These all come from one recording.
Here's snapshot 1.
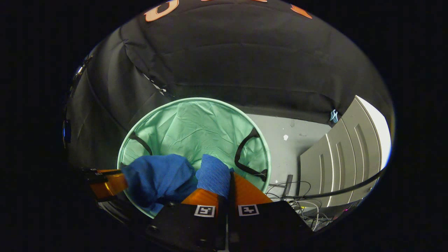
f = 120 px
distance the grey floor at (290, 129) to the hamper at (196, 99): 0.85 m
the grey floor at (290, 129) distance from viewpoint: 0.86 m
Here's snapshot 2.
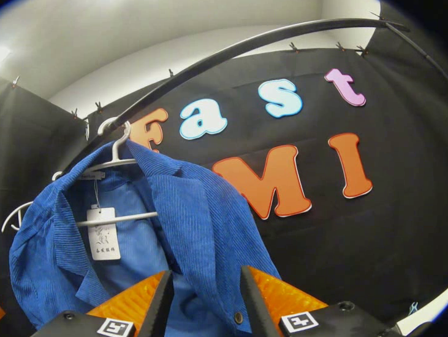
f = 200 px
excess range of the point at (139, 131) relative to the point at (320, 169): 0.17 m
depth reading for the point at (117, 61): 1.49 m
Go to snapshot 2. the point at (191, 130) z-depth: 0.94 m
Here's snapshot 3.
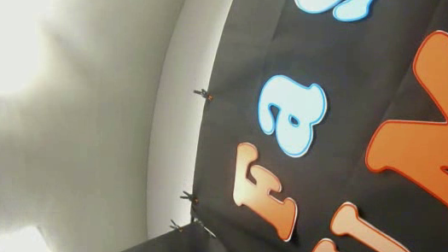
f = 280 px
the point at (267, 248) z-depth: 0.94 m
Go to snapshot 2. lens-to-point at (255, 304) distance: 0.08 m
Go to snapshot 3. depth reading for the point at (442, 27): 0.42 m
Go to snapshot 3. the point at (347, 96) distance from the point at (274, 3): 0.42 m
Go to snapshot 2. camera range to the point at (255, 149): 0.88 m
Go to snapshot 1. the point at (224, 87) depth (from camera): 0.83 m
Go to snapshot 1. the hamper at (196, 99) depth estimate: 0.33 m
